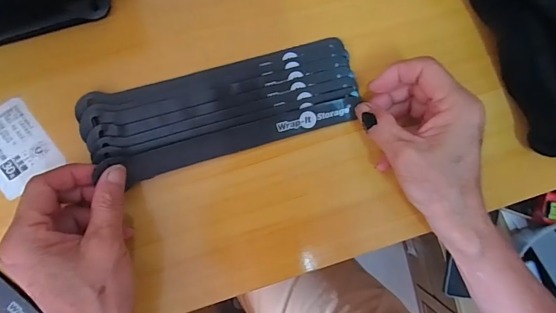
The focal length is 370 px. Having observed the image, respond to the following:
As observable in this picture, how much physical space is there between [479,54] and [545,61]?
0.046 metres

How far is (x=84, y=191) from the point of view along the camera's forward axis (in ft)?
0.843

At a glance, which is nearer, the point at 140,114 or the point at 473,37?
the point at 140,114

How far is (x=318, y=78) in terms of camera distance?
0.283 meters

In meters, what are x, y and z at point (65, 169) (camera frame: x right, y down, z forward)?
(-0.139, 0.008, 0.243)

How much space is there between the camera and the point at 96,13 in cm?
25.6

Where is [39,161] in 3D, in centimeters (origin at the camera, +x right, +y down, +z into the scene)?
(-17.2, 0.4, 26.8)

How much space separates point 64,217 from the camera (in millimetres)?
254

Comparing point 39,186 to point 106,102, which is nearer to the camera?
point 39,186

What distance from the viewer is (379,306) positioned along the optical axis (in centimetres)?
41.9

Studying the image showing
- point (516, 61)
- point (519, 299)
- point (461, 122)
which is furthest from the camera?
point (516, 61)

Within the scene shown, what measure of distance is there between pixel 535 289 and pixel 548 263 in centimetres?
42.2

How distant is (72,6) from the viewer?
24.0cm

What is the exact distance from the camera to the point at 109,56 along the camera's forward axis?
0.912ft

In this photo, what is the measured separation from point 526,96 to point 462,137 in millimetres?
109

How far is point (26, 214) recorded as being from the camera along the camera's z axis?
21.4 centimetres

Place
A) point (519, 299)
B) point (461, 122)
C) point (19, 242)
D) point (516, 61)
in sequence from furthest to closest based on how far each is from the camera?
point (516, 61)
point (519, 299)
point (461, 122)
point (19, 242)

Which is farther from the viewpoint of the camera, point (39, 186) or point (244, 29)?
point (244, 29)

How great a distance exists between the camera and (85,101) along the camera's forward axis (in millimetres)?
264

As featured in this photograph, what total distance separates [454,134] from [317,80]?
0.104 metres

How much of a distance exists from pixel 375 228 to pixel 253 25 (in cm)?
18.4

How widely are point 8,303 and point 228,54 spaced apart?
0.240 meters

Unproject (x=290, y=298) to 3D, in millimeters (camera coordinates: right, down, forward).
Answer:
(14, 162, 424)
